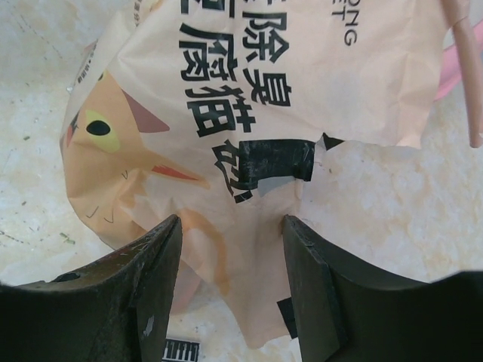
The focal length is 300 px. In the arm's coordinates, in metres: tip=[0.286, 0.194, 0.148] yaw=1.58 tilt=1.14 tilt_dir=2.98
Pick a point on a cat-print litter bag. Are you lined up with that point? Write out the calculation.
Cat-print litter bag: at (205, 101)
Spot straight below the gripper: (234, 223)
Gap right in the picture ~ -0.023 m
Gap up in the picture ~ 0.049 m
Picture right, in the arm's axes = (cos(yaw), sin(yaw)) = (cos(1.58), sin(1.58)) = (-0.009, 1.000)
Picture up, in the arm's axes = (-sin(yaw), cos(yaw)) = (-1.000, -0.009)
Move = gap right * picture right + gap up * picture up = -0.023 * (-0.009, 1.000) + 0.049 * (-1.000, -0.009) = (-0.049, -0.023) m
New position = tip + move = (0.286, 0.194) + (-0.049, -0.023) = (0.237, 0.171) m
Length of the move = sqrt((-0.049)**2 + (-0.023)**2) = 0.054 m
Lined up (within 0.02 m)? 0.054 >= 0.02, so no
